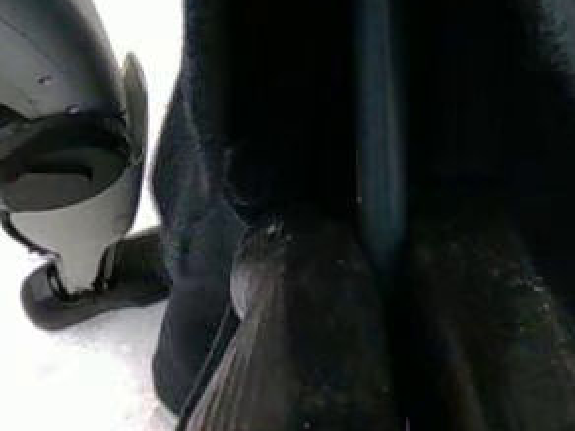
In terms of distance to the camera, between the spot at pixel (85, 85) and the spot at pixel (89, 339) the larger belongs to the spot at pixel (89, 339).
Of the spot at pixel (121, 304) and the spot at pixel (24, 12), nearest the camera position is the spot at pixel (24, 12).
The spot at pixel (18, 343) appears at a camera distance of 29.1 in.
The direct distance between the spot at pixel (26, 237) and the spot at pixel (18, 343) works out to 11.0 in.
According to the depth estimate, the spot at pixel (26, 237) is 19.5 in from the camera.
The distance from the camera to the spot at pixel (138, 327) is 28.9 in.
